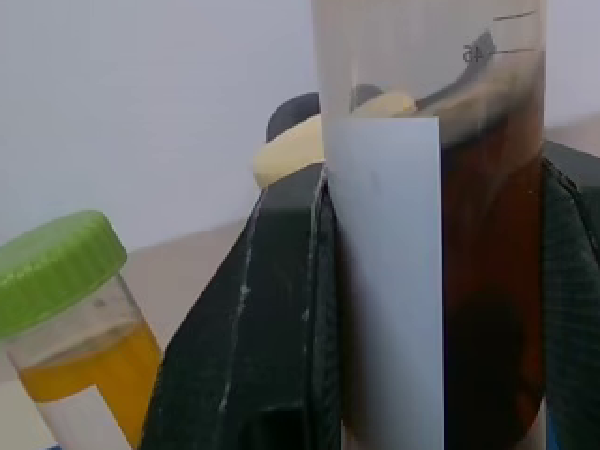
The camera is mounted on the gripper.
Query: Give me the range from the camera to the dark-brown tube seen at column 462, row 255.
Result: 2.9 in
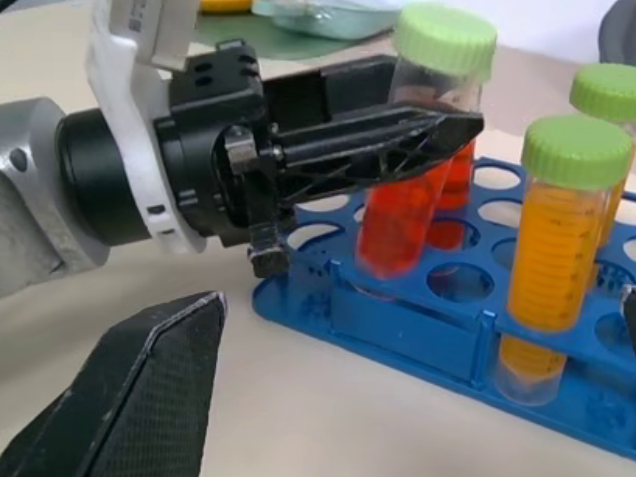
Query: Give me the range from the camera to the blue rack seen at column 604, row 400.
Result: 9.3 in
